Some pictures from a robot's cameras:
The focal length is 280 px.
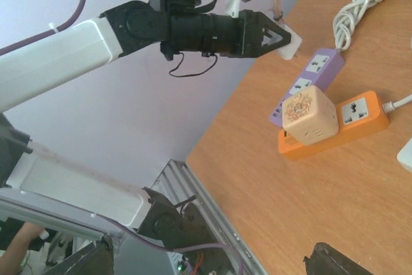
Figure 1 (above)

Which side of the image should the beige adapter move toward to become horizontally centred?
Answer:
left
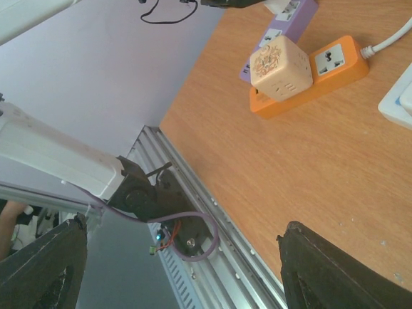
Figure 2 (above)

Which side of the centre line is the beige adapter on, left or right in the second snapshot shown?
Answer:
right
